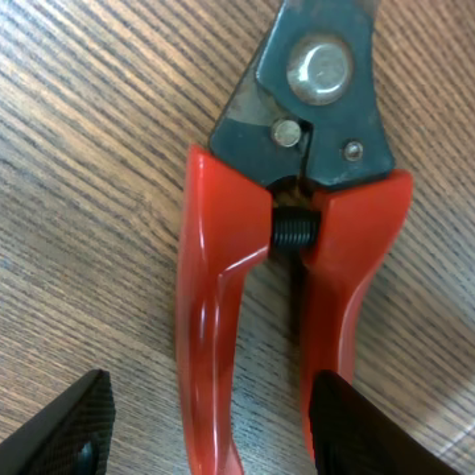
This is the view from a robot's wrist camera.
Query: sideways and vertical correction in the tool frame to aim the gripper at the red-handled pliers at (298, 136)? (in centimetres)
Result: 1.8 right; 5.2 up
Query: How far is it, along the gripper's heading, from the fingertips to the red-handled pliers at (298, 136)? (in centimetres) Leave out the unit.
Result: 1.7
